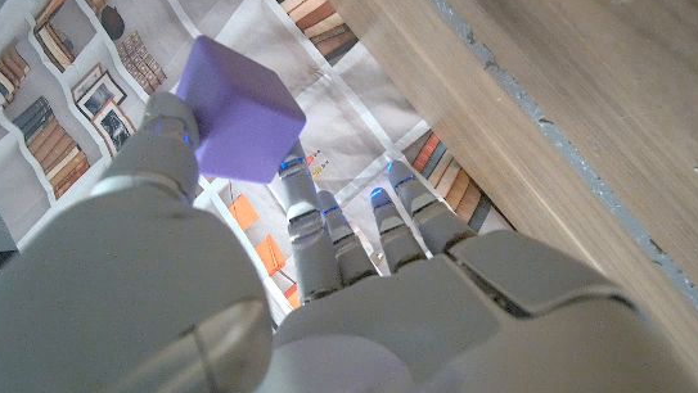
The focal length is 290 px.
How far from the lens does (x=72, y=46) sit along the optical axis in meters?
0.66

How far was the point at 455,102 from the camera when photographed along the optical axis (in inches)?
13.16

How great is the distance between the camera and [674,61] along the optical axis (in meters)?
0.12

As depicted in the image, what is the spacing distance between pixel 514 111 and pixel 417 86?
0.636ft

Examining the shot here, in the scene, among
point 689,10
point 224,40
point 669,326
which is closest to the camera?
point 689,10

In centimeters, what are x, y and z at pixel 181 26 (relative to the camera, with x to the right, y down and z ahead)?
(-33.1, -31.1, 59.9)

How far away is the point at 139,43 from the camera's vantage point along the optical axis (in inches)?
24.34

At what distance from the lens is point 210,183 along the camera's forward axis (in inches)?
22.19

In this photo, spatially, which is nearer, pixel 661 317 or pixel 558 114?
pixel 558 114

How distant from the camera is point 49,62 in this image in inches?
26.46

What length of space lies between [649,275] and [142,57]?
833 millimetres

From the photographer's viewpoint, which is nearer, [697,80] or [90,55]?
[697,80]

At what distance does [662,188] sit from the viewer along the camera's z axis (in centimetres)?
16.1

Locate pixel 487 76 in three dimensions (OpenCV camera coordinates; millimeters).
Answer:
(118, -93, 245)

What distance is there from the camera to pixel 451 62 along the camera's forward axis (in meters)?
0.28

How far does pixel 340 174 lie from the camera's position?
0.52 m

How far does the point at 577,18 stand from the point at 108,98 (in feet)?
2.61

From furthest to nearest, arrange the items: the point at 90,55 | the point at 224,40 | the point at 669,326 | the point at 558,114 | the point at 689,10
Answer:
the point at 90,55 > the point at 224,40 > the point at 669,326 > the point at 558,114 > the point at 689,10

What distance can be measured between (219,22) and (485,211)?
1.940 feet

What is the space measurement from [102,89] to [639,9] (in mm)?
836

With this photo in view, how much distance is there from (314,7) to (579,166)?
50.8 cm

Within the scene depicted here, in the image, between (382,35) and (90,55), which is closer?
(382,35)

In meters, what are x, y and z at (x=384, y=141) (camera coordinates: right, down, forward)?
(0.065, -0.087, 0.506)
